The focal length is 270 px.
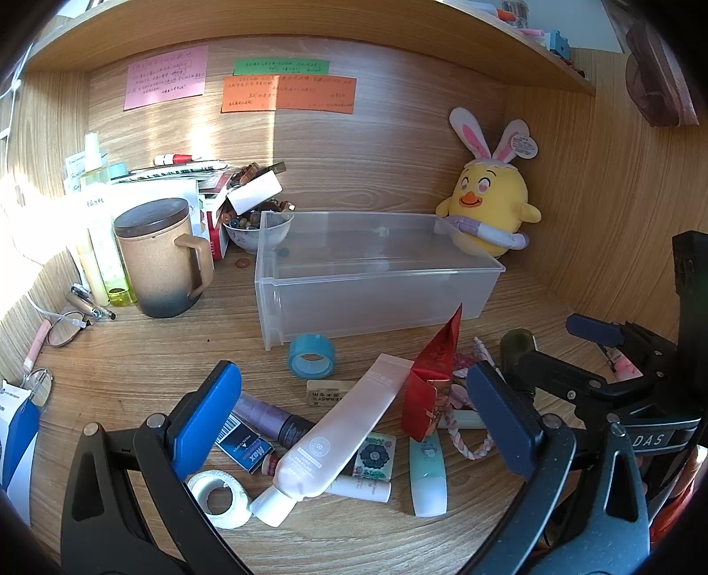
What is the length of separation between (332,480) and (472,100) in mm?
591

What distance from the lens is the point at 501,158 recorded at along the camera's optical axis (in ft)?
1.293

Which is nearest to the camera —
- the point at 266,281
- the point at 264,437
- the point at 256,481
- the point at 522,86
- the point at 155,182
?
the point at 256,481

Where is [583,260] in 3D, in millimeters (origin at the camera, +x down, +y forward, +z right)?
(-41, 316, 367)

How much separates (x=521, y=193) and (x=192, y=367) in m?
0.506

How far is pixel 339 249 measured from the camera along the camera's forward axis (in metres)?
0.382

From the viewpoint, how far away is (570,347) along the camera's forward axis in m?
0.274

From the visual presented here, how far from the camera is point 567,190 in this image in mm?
325

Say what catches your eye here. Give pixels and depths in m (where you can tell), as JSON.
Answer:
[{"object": "white tube", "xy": [336, 429], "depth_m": 0.152}, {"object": "bead bowl", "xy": [255, 228]}, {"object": "brown lidded mug", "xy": [162, 257], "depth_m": 0.216}, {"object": "yellow plush chick", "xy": [489, 212], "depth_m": 0.382}, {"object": "purple bottle", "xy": [270, 416], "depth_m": 0.164}, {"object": "red foil packet", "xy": [432, 376], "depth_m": 0.150}]

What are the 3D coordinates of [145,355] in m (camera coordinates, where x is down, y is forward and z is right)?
(0.070, 0.208, -0.209)

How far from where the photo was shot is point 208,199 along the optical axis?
0.982 feet

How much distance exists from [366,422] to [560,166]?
480 millimetres

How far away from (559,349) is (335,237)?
343 mm

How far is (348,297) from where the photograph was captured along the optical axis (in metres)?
0.235

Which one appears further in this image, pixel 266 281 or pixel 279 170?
pixel 279 170

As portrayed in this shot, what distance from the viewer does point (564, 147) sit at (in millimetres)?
306

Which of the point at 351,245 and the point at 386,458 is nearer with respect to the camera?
the point at 386,458

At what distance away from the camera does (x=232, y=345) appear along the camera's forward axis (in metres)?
0.243
